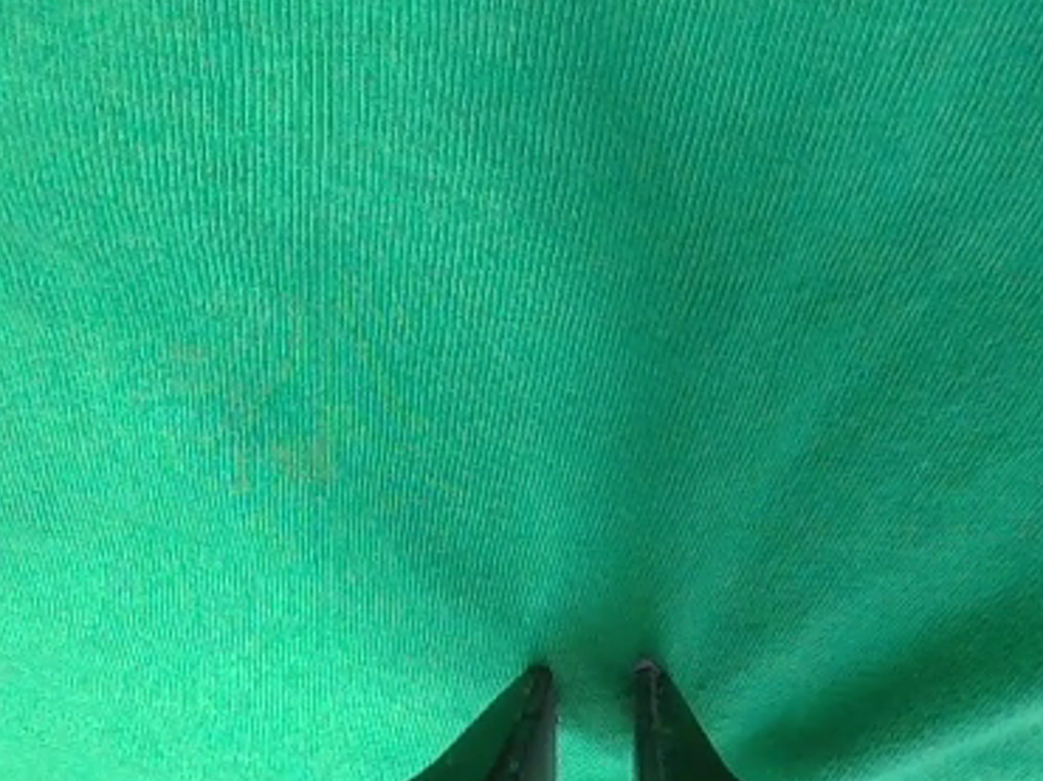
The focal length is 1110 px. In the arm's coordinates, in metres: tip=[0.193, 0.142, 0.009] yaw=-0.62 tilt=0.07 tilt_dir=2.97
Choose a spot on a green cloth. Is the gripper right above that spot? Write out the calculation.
Green cloth: pixel (937, 317)
Going straight down, the gripper lands at: (594, 669)
Gap right in the picture ≈ 0.034 m
Gap up in the picture ≈ 0.060 m
Picture right, in the arm's axes = (cos(yaw), sin(yaw)) = (cos(-0.62), sin(-0.62)) = (0.814, -0.581)
Picture up, in the arm's axes = (-sin(yaw), cos(yaw)) = (0.581, 0.814)
Move = gap right × picture right + gap up × picture up = 0.034 × (0.814, -0.581) + 0.060 × (0.581, 0.814) = (0.063, 0.029) m
Goal = tip + move = (0.193, 0.142) + (0.063, 0.029) = (0.256, 0.171) m
Distance to move = √(0.063² + 0.029²) = 0.069 m
Lined up (within 0.02 m)? 0.069 ≥ 0.02, so no
